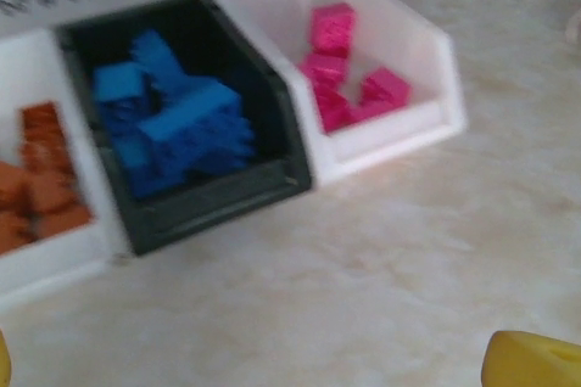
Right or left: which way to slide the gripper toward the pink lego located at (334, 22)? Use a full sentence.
To grasp the pink lego located at (334, 22), the jaws have to slide right.
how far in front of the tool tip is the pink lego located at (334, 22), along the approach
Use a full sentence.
The gripper's remaining advance to be level with the pink lego located at (334, 22) is 33.3 cm.
